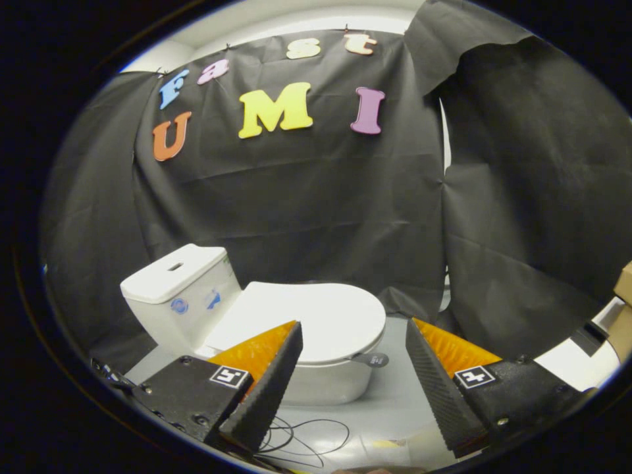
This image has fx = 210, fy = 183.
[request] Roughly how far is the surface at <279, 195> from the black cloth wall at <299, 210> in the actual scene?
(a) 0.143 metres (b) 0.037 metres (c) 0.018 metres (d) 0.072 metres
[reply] a
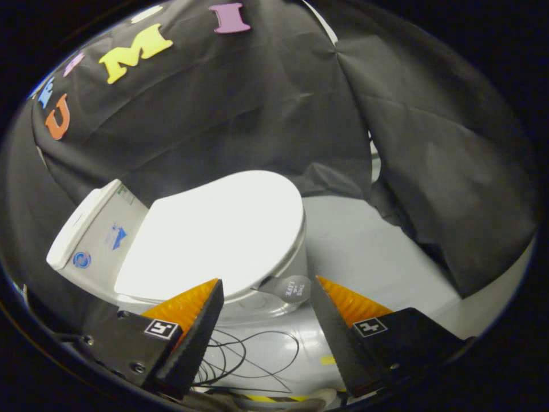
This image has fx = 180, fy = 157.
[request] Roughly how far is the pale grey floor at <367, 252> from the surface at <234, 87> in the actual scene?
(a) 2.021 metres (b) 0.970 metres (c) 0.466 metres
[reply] b
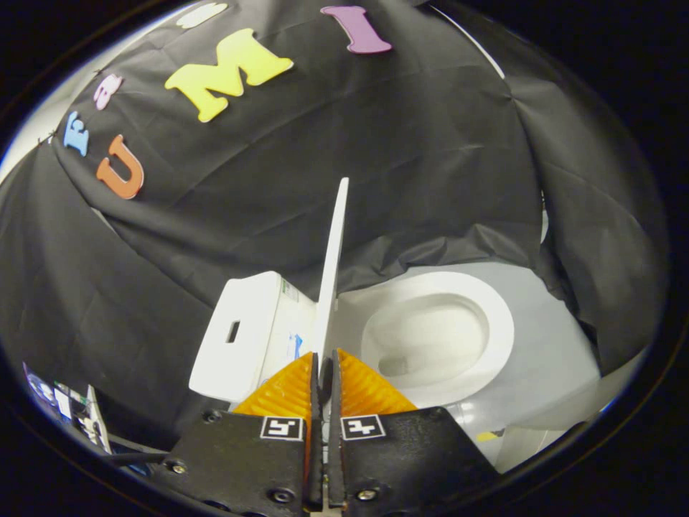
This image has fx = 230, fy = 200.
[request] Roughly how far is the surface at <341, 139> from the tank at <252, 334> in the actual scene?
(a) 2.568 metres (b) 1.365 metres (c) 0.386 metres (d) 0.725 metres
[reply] d
